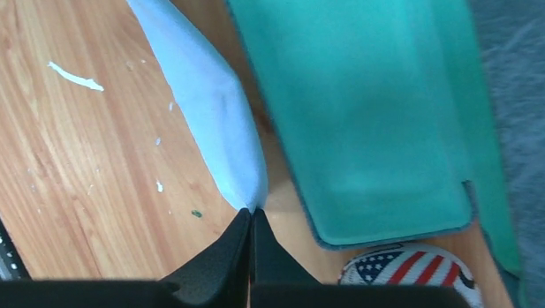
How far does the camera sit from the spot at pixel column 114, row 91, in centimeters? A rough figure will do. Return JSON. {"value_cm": 19}
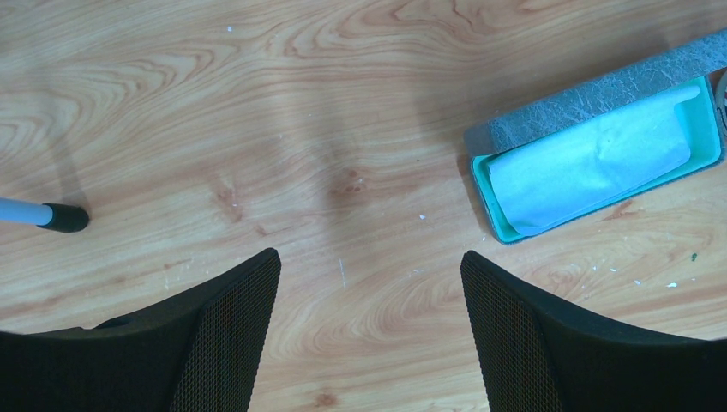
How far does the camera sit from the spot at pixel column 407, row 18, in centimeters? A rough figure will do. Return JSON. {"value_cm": 25}
